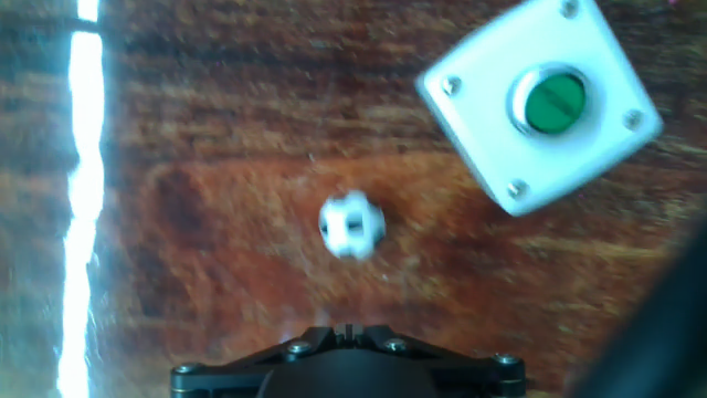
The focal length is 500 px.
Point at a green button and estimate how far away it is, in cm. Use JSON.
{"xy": [556, 103], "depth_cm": 18.8}
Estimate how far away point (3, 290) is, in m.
0.310
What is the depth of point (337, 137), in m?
0.280
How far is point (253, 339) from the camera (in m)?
0.310
